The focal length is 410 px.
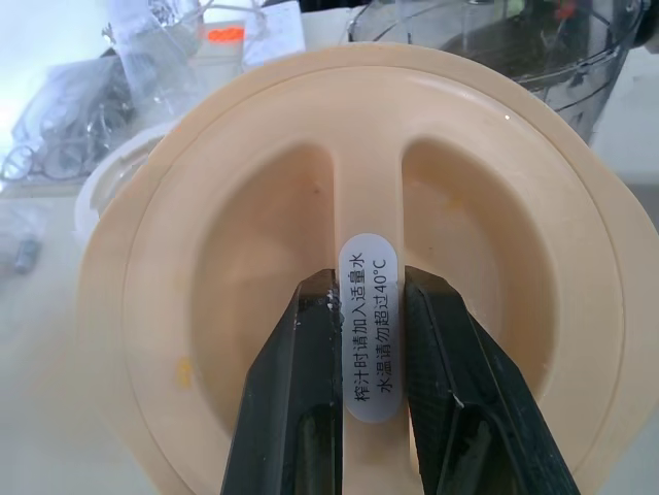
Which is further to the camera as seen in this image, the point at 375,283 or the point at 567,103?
the point at 567,103

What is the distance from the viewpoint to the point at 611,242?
0.099m

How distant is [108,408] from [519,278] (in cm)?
10.5

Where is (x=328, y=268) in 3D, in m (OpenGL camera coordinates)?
(0.001, -0.006, -0.107)

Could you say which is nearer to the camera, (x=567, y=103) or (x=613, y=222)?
(x=613, y=222)

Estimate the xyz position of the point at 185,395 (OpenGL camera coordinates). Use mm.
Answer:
(-33, -34, -93)

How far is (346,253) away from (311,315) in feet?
0.065

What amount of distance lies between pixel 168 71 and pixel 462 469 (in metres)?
0.586

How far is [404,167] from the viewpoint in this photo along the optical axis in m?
0.108

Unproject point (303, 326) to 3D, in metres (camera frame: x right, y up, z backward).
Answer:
(-0.004, -0.014, -0.072)

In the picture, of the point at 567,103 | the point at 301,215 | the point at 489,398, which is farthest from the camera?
the point at 567,103

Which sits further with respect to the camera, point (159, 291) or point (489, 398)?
point (159, 291)

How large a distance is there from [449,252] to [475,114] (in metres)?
0.037

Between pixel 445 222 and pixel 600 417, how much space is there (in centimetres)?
6.0

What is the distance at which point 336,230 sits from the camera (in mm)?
93

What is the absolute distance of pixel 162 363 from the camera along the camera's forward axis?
0.093 meters

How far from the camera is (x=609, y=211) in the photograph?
0.101 m

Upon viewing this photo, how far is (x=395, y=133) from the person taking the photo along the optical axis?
102 mm

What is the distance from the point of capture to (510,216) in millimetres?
104

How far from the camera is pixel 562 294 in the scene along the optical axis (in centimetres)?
9.7

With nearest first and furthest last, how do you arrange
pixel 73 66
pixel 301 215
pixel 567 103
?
pixel 301 215 < pixel 567 103 < pixel 73 66

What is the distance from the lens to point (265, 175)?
104mm
